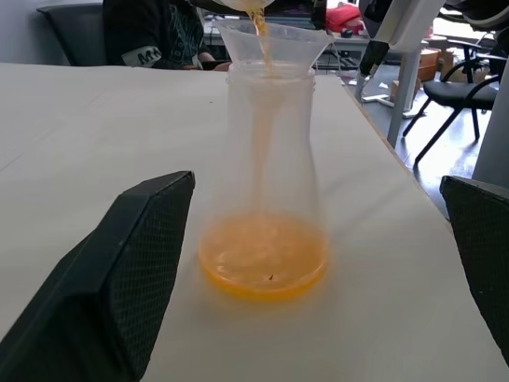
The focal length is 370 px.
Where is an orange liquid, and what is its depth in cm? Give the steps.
Location: (265, 263)
Opposite edges: (199, 255), (326, 255)
Apparent span = 326 − 199 = 127 px
True span ≈ 8.2 cm
Depth = focal length × true span / apparent span = 370 × 8.2 / 127 = 23.9 cm
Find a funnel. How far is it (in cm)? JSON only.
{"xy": [302, 49], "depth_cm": 16.5}
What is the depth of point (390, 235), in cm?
27.7
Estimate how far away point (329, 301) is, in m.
0.213
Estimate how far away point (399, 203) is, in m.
0.322
